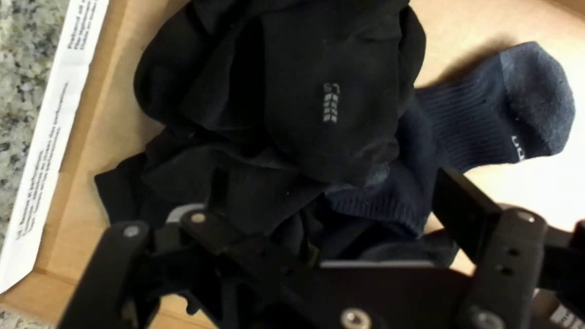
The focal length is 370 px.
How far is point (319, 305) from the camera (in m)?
0.073
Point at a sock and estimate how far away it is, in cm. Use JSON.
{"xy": [493, 119], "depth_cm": 25.4}
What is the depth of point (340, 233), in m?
0.264
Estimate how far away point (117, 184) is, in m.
0.267
